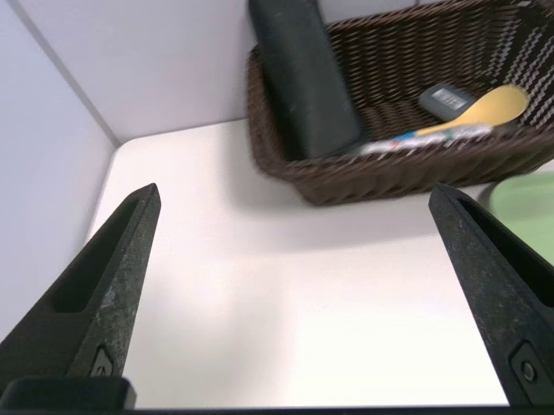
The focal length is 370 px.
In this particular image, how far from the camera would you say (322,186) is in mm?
343

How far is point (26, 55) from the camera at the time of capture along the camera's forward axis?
1.202 ft

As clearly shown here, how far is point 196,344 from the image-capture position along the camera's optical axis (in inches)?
13.11

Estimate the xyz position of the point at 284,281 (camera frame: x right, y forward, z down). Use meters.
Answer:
(0.007, 0.352, 0.070)

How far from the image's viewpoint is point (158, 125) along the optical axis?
1.663 ft

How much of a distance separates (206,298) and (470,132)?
28.7 centimetres

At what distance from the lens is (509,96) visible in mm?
376

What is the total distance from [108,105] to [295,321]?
36.3cm

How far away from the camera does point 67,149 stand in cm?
42.0

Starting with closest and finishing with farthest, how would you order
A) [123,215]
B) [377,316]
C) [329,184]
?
1. [123,215]
2. [377,316]
3. [329,184]

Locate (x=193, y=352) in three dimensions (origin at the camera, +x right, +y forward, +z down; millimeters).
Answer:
(-75, 329, 129)

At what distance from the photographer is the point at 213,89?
0.46m

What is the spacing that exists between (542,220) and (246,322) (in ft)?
0.91

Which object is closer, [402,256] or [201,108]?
[402,256]

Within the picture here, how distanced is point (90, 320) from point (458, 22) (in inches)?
17.37

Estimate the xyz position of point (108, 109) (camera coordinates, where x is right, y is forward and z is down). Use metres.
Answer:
(-0.222, 0.480, -0.130)

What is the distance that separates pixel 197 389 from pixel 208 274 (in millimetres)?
107

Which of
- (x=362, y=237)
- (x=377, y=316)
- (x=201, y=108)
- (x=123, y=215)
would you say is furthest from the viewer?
(x=201, y=108)

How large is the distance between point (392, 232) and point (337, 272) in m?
0.07

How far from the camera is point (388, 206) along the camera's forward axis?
378 millimetres

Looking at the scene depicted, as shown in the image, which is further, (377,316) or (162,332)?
(162,332)

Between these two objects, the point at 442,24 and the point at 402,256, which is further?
the point at 442,24

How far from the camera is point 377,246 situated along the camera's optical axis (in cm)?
35.4
